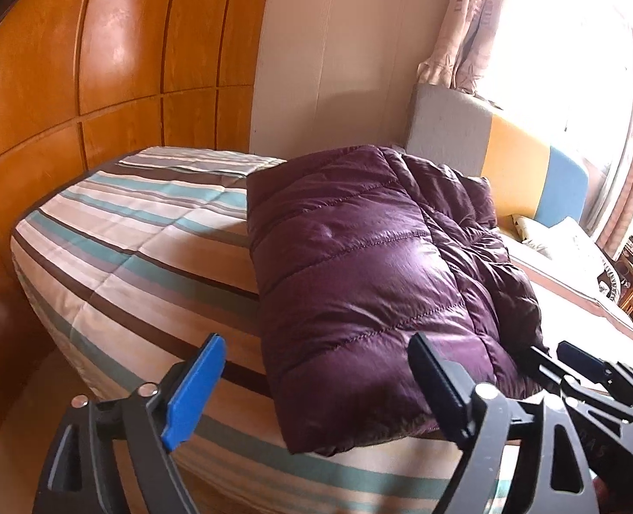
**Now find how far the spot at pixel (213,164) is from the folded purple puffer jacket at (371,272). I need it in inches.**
21.1

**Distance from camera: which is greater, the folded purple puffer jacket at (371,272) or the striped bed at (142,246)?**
striped bed

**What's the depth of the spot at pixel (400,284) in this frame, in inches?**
6.2

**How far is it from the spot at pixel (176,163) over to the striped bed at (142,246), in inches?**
13.8

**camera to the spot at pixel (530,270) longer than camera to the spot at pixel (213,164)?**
No

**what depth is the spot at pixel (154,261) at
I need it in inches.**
11.8

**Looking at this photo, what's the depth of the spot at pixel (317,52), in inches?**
43.3

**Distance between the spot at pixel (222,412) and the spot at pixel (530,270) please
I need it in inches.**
21.0

